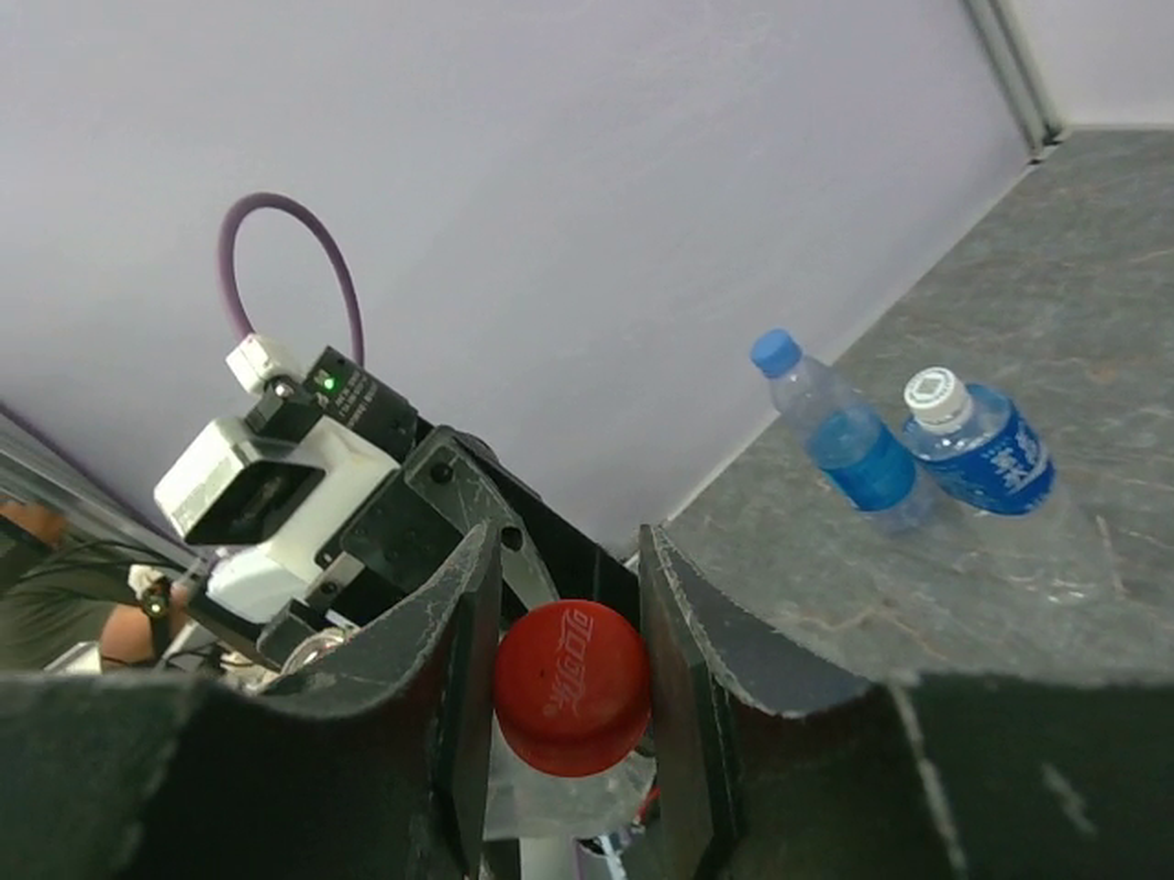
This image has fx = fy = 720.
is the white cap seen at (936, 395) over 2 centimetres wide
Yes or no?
Yes
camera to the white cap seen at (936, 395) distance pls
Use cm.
~40.3 centimetres
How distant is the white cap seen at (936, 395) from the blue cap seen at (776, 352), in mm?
~131 millimetres
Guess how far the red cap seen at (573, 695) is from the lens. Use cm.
~11.9 centimetres
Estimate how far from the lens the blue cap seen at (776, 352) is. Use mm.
~513 millimetres
